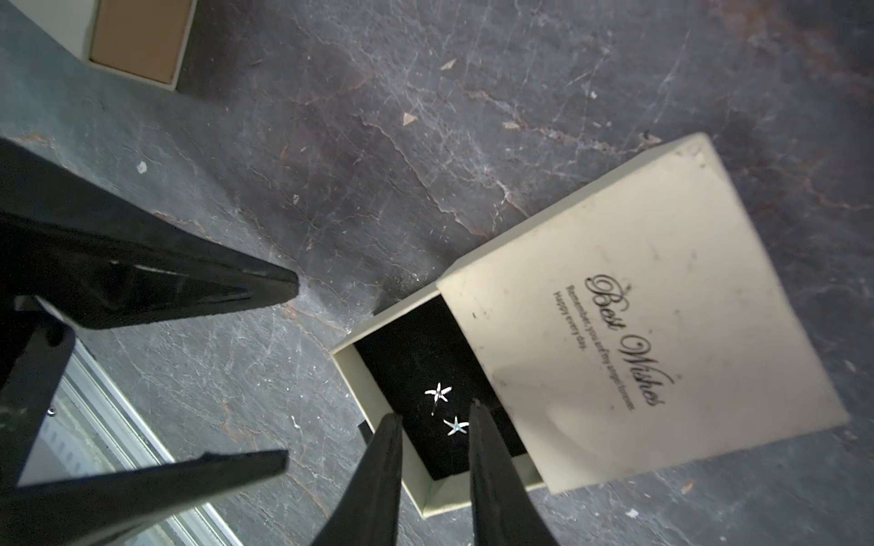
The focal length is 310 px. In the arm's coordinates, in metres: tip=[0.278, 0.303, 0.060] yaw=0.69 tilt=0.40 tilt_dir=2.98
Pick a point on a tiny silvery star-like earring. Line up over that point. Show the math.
Tiny silvery star-like earring: pixel (438, 393)
Spot straight below the gripper: (452, 386)
Gap right in the image ≈ -0.006 m
Gap up in the image ≈ -0.004 m
Image right, in the arm's axes = (cos(yaw), sin(yaw)) = (cos(0.69), sin(0.69)) = (0.771, 0.637)
Image up, in the arm's axes = (-sin(yaw), cos(yaw)) = (-0.637, 0.771)
Move = gap right × image right + gap up × image up = -0.006 × (0.771, 0.637) + (-0.004) × (-0.637, 0.771) = (-0.002, -0.007) m
New position = tip + move = (0.278, 0.303) + (-0.002, -0.007) = (0.276, 0.296) m
Distance to move = √((-0.002)² + (-0.007)²) = 0.007 m
Lined up before moving (within 0.02 m)? 0.007 < 0.02, so yes
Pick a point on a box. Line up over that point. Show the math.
Box: pixel (620, 310)
Spot straight below the gripper: (452, 386)
Gap right in the image ≈ 0.052 m
Gap up in the image ≈ 0.039 m
Image right, in the arm's axes = (cos(yaw), sin(yaw)) = (cos(0.69), sin(0.69)) = (0.771, 0.637)
Image up, in the arm's axes = (-sin(yaw), cos(yaw)) = (-0.637, 0.771)
Move = gap right × image right + gap up × image up = 0.052 × (0.771, 0.637) + 0.039 × (-0.637, 0.771) = (0.015, 0.063) m
New position = tip + move = (0.278, 0.303) + (0.015, 0.063) = (0.293, 0.366) m
Distance to move = √(0.015² + 0.063²) = 0.065 m
Lined up before moving (within 0.02 m)? 0.065 ≥ 0.02, so no
